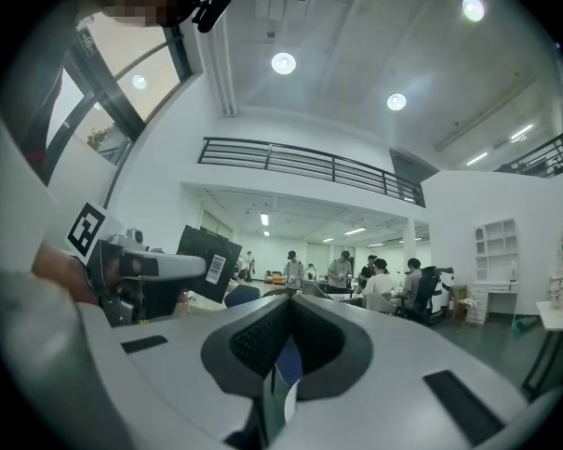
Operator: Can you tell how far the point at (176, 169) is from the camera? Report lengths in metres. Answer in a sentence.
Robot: I'd estimate 2.54 m.
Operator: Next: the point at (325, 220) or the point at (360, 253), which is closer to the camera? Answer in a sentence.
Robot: The point at (325, 220) is nearer the lens.
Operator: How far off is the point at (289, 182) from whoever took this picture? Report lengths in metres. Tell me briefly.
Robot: Close to 2.93 m.
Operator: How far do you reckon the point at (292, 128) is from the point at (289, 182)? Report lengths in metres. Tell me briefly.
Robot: About 2.25 m apart.
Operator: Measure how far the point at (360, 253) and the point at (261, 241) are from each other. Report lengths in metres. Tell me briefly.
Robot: 6.03 m or so.
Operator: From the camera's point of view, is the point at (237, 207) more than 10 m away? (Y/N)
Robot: N
